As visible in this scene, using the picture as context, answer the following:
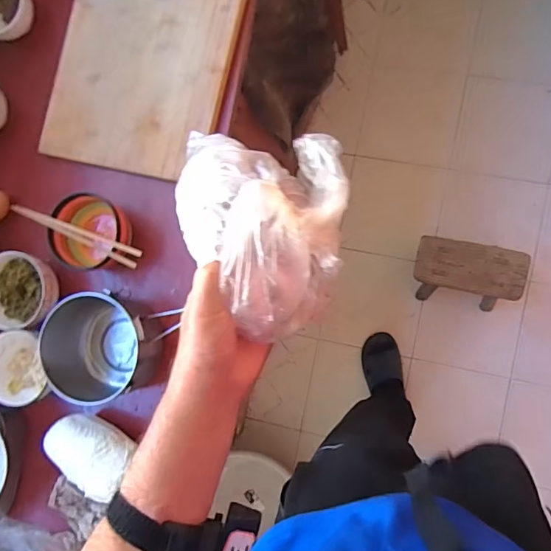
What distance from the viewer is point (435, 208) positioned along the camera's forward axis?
4.609ft

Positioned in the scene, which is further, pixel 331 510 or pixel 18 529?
pixel 18 529

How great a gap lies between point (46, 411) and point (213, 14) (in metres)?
0.752

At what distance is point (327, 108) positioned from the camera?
1493 millimetres

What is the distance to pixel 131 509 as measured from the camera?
13.54 inches

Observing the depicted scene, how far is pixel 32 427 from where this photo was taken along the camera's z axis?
2.814 feet

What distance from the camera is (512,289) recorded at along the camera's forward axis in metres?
1.078

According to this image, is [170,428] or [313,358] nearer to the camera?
[170,428]

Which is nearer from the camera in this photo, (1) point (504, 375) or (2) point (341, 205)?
(2) point (341, 205)

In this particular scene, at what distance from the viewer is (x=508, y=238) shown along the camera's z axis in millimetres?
1349

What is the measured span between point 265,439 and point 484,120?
1.225 metres

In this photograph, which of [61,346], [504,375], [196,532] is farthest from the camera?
[504,375]

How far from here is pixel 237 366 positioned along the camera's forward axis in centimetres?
39.2

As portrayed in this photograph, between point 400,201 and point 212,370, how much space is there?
3.862ft

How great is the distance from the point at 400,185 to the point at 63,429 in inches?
44.30

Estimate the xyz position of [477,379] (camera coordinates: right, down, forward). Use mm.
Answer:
(624, 321, 1328)

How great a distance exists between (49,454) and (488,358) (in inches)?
45.41

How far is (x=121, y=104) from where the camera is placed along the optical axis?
0.814 metres

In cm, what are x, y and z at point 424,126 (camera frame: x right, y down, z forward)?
(48.5, -47.7, 144.3)

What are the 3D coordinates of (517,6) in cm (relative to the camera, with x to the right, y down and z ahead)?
(78.9, -87.2, 143.6)

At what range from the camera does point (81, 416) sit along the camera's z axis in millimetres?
792

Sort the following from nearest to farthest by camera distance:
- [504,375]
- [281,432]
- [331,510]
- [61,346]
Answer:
[331,510] < [61,346] < [504,375] < [281,432]

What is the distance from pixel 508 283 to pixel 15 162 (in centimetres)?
107.5
